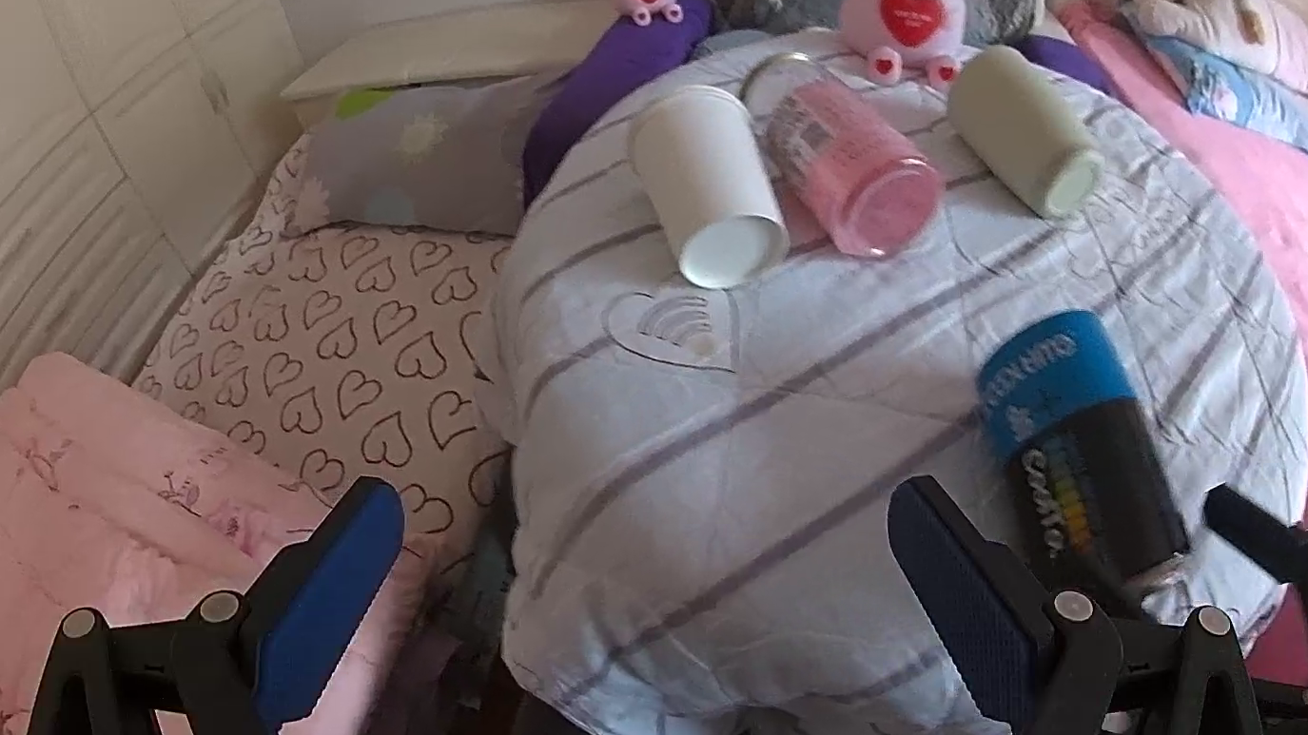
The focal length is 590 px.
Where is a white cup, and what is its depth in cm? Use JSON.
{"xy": [693, 148], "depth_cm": 28.3}
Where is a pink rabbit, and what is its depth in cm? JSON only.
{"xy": [905, 7], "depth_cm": 40.5}
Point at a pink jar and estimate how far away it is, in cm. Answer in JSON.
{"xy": [857, 174], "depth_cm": 26.5}
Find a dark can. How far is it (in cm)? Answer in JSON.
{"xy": [1063, 418], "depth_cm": 16.6}
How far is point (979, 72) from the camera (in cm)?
31.8
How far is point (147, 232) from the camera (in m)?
1.242
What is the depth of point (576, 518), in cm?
24.7
